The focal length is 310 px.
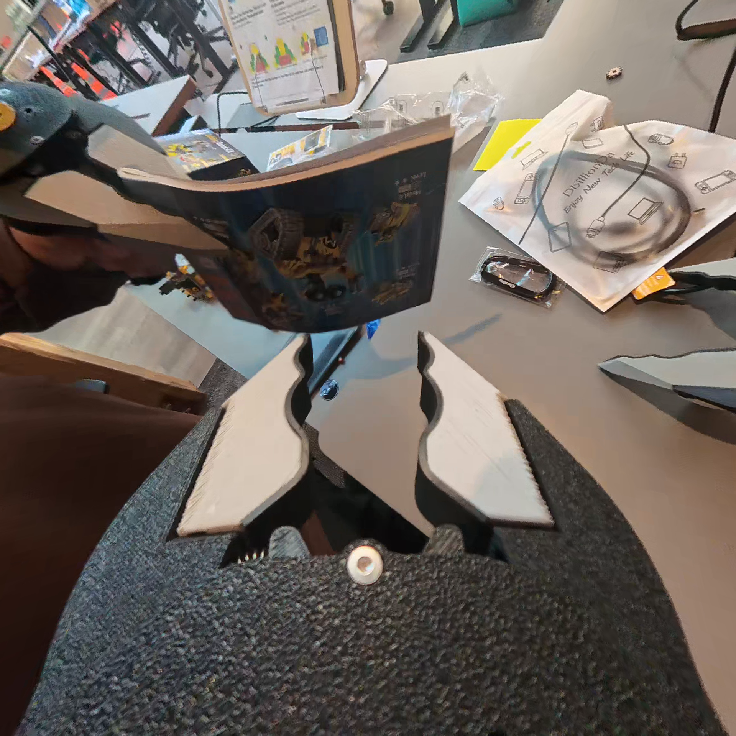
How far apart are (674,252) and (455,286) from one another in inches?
7.29

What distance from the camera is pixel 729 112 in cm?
28.6

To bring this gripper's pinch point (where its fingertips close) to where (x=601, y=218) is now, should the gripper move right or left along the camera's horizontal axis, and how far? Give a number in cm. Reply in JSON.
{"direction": "right", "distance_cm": 21.7}

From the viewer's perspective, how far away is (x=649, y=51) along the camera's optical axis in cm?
34.1

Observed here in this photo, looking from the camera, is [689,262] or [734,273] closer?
[734,273]

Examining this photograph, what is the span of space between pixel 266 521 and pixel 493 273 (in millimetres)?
341

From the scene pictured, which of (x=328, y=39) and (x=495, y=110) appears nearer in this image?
(x=495, y=110)

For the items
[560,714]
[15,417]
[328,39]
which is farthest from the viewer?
[328,39]

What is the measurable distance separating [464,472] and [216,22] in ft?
16.259

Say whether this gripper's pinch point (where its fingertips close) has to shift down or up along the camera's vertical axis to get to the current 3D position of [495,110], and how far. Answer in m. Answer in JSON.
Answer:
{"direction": "up", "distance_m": 0.416}

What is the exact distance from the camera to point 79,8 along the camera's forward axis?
2870 millimetres

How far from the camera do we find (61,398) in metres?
0.273

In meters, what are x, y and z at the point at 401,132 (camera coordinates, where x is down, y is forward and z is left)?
(-0.110, 0.144, -0.015)

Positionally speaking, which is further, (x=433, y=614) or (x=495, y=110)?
(x=495, y=110)

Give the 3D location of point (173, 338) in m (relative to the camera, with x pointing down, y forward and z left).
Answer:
(-0.190, 2.000, 1.263)

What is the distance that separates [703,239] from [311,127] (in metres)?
0.819

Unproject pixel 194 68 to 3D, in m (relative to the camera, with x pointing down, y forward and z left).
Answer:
(-3.240, 3.340, 1.876)

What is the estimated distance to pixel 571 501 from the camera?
0.066 metres

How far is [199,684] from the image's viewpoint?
0.040 meters

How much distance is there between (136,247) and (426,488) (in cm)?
20.3

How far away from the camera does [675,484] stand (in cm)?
22.7

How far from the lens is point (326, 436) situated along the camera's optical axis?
1.223 feet

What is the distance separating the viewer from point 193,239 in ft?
0.571

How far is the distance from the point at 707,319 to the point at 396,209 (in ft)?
0.895

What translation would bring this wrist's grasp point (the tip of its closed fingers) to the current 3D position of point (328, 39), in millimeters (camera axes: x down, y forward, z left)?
(-593, 418, 73)

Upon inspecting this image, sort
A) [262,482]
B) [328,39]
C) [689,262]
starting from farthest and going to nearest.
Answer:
1. [328,39]
2. [689,262]
3. [262,482]

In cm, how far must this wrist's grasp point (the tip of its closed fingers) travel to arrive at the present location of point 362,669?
12.4
